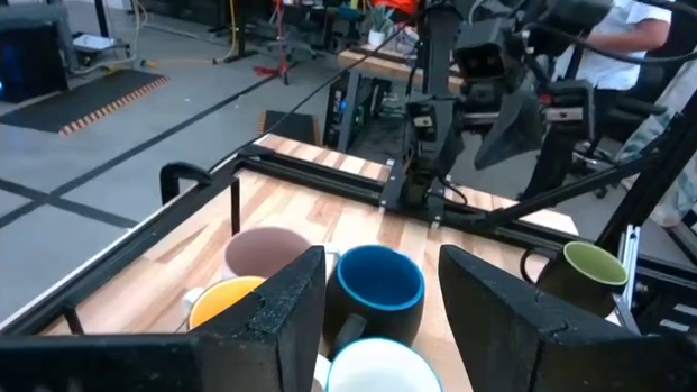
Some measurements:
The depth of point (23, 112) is 2.573 metres.
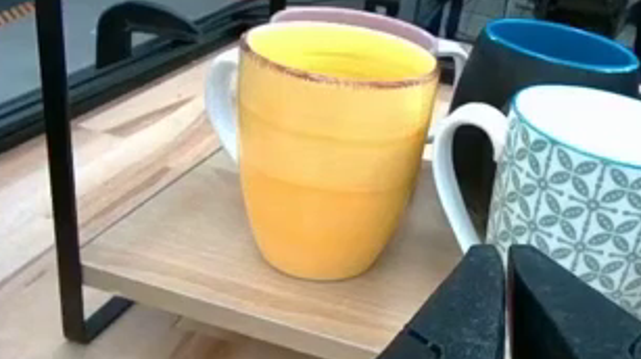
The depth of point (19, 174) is 0.474 metres.
